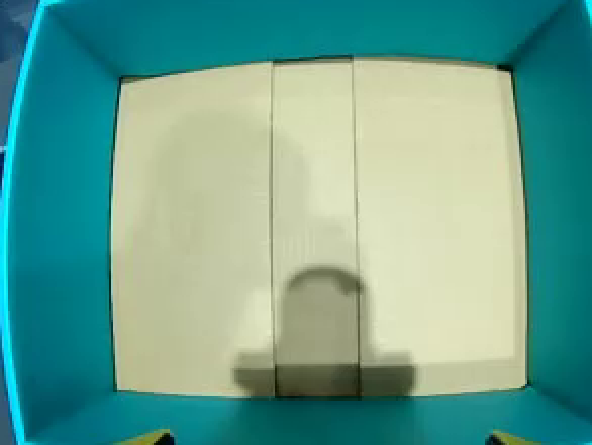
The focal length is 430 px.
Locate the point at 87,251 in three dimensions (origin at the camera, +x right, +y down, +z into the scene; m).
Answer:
(-0.168, 0.018, 0.316)

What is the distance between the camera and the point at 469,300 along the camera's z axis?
0.317m

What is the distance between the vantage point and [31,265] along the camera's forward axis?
0.792 ft

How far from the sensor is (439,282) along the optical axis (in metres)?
0.321

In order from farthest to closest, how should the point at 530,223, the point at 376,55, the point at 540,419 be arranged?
the point at 376,55, the point at 530,223, the point at 540,419

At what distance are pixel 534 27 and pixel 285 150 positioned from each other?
222 mm

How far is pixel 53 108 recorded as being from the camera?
0.265 m

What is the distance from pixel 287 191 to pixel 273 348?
12.5 centimetres

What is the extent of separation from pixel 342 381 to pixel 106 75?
328 mm

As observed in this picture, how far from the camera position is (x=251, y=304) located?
1.090ft

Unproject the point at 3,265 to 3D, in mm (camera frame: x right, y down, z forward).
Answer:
(-180, 18, 217)

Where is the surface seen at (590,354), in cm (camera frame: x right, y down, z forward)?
(18.6, 7.9, 21.4)

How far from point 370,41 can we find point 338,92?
51 mm

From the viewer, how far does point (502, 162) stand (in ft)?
1.079

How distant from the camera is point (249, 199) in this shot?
1.123 ft

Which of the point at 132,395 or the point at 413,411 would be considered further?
the point at 132,395

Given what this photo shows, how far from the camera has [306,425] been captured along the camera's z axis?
0.256 m

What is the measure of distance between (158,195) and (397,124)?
20.5 cm

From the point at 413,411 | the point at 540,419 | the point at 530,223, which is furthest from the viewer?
the point at 530,223

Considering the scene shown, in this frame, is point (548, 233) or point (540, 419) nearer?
point (540, 419)

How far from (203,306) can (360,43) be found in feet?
0.808

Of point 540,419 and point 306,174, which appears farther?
point 306,174

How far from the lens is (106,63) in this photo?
0.331 meters
